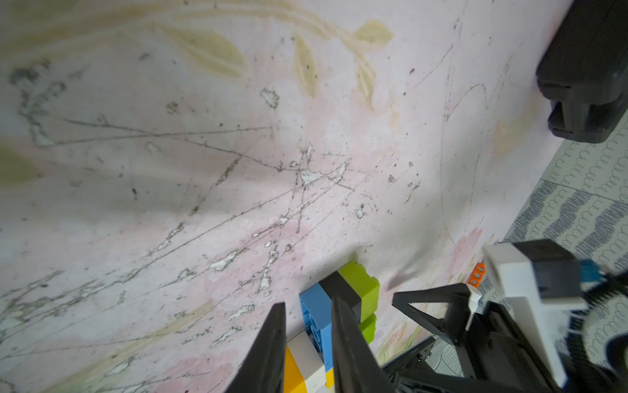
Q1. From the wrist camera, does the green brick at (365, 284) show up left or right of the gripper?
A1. right

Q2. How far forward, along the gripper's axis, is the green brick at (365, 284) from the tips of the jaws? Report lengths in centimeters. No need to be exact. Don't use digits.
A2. seven centimetres

